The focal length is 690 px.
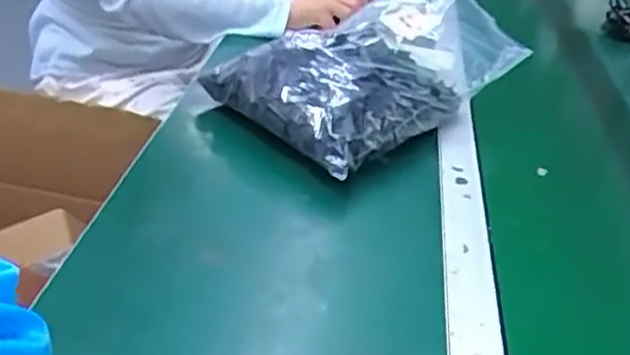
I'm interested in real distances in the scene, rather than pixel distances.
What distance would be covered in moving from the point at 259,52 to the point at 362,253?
0.284 m

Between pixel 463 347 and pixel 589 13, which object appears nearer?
pixel 463 347

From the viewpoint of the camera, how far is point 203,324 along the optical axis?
0.508 metres

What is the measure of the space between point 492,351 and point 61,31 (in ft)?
3.187

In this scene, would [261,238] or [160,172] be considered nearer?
[261,238]

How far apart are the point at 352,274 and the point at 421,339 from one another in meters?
0.089

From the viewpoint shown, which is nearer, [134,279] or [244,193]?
[134,279]

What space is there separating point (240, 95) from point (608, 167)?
544mm

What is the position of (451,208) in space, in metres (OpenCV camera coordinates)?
(0.133, 0.030, 0.668)

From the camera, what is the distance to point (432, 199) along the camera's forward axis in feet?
2.232

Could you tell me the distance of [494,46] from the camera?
0.860 m

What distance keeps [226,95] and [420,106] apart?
0.694 feet

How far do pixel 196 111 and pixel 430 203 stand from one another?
0.292 metres

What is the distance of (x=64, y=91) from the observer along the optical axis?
1162 millimetres

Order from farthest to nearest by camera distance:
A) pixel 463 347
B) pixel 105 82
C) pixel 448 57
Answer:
pixel 105 82 > pixel 448 57 > pixel 463 347

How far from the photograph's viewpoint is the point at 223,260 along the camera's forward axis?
1.902ft

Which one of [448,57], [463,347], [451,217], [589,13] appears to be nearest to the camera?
[463,347]

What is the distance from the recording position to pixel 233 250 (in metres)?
0.594

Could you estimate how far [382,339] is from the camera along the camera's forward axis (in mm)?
511

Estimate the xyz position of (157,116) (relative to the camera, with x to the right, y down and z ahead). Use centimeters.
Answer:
(-27.0, -10.5, 121.5)

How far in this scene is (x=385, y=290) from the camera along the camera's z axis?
55.9cm

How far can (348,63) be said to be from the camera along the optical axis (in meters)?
0.729

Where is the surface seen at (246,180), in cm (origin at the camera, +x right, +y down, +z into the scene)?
(-6.7, 0.3, 68.5)
